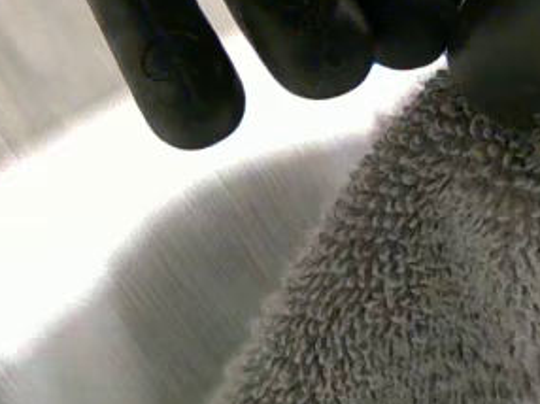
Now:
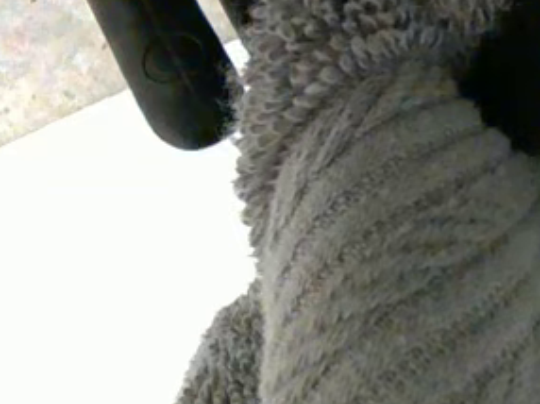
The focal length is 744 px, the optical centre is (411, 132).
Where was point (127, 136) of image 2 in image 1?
out of view
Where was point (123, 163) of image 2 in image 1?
out of view
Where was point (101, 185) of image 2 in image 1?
out of view
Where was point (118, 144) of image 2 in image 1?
out of view
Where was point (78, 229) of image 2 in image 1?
out of view
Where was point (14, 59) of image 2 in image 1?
out of view
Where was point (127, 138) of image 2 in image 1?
out of view
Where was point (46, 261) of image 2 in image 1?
out of view
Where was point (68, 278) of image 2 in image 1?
out of view
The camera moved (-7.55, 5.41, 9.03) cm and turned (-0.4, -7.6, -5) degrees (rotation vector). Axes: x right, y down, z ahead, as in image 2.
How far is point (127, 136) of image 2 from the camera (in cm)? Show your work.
Same point in image 1: out of view, so can't triangulate
Depth by eye: about 49.4 cm
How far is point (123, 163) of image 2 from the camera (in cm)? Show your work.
Same point in image 1: out of view, so can't triangulate
Depth by eye: about 45.7 cm
